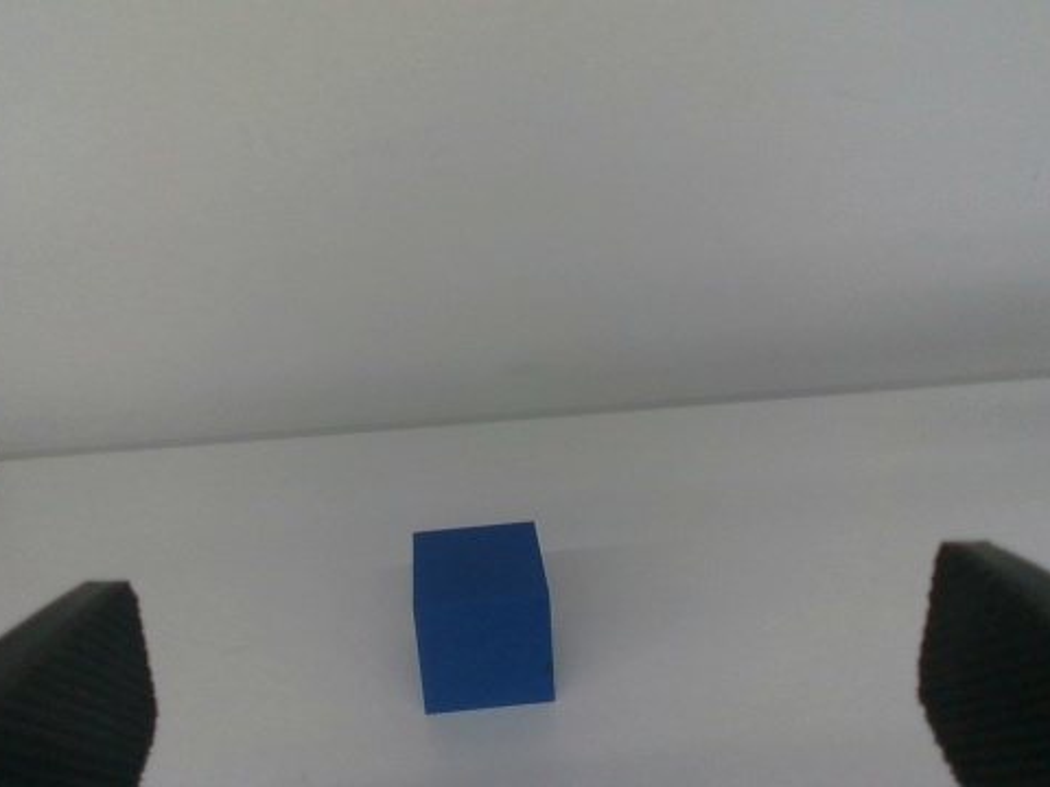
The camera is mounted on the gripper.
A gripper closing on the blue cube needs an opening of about 4.8cm.
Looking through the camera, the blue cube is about 35.4cm away.
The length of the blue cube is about 6.8cm.
